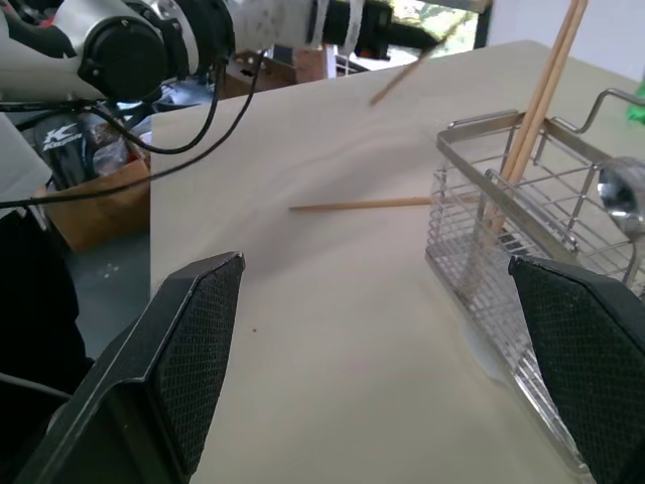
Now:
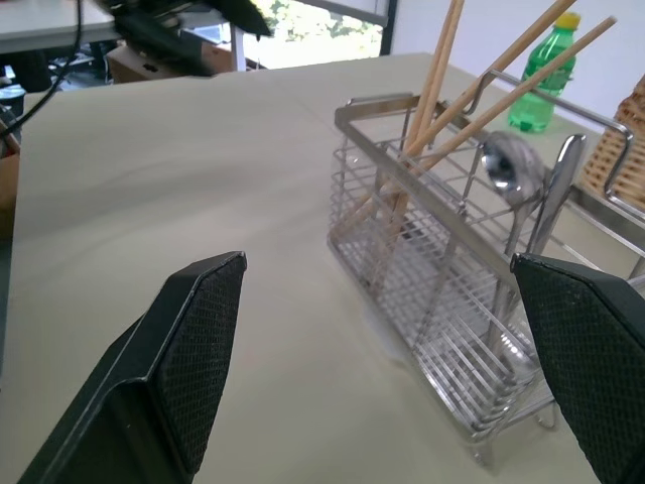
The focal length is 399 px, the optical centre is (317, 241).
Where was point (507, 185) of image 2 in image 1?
[625, 214]
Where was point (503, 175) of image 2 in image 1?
[622, 206]
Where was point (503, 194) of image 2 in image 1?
[621, 224]
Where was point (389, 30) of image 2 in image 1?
[486, 17]
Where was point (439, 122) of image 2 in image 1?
[546, 141]
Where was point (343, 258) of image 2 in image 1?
[440, 272]
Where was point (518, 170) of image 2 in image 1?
[640, 201]
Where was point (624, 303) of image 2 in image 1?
on the gripper
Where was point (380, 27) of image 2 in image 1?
[475, 13]
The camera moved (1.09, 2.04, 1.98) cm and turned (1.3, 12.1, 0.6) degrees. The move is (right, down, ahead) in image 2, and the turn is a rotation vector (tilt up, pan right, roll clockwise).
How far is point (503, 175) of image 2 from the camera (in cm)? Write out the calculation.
Same point in image 1: (622, 206)
Lens distortion: small
With the camera's turn undone = (622, 206) rotated by (-1.3, -12.1, -0.6) degrees = (505, 216)
Shift in y = 216 − 175 = 41 px
Pixels from centre = 216 − 241 = -25 px
Depth = (focal length × move down − pixels from centre × move ahead) ÷ shift = (399 × 2.04 − (-25) × 1.98) ÷ 41 = (813.96 − (-49.5)) ÷ 41 = 863.46 ÷ 41 = 21.1 cm
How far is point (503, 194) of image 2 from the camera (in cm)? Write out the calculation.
Same point in image 1: (621, 224)
Lens distortion: small
With the camera's turn undone = (621, 224) rotated by (-1.3, -12.1, -0.6) degrees = (505, 232)
Shift in y = 232 − 194 = 38 px
Pixels from centre = 232 − 241 = -9 px
Depth = (focal length × move down − pixels from centre × move ahead) ÷ shift = (399 × 2.04 − (-9) × 1.98) ÷ 38 = (813.96 − (-17.82)) ÷ 38 = 831.78 ÷ 38 = 21.9 cm
